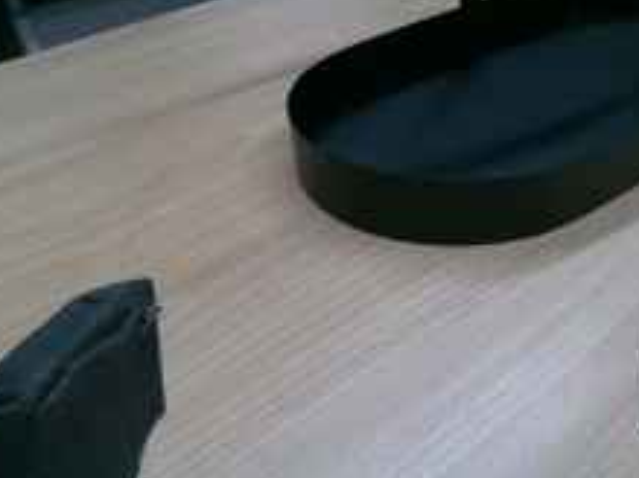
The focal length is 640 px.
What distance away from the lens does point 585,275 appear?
22.4 cm

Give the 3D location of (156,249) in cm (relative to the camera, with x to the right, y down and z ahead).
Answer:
(-6.8, 0.5, 26.7)

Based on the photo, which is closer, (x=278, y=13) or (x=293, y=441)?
(x=293, y=441)

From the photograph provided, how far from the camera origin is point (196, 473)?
0.577ft

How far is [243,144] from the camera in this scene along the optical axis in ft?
1.094

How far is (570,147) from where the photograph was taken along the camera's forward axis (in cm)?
29.4

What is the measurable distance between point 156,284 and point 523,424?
146 millimetres

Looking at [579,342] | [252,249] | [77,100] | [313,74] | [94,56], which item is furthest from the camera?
[94,56]

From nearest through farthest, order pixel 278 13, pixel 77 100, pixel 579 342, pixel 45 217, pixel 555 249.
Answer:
1. pixel 579 342
2. pixel 555 249
3. pixel 45 217
4. pixel 77 100
5. pixel 278 13

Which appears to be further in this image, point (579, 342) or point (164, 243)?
point (164, 243)

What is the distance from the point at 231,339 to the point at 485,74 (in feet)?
0.766

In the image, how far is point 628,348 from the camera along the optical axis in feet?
0.639

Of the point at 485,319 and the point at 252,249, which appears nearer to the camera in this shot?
the point at 485,319

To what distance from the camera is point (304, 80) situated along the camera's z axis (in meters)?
0.313

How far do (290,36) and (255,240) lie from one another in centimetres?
24.1

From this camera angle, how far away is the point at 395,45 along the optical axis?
350mm

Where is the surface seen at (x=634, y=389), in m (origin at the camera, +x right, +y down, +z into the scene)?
(0.094, 0.045, 0.182)

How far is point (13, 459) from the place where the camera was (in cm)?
6.4

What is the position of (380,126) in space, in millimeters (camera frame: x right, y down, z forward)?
(32, -57, 329)

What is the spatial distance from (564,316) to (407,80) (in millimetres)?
196

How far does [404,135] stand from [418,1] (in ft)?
0.719

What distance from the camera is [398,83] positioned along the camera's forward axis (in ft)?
1.183

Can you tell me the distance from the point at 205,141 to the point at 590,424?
23.8 centimetres
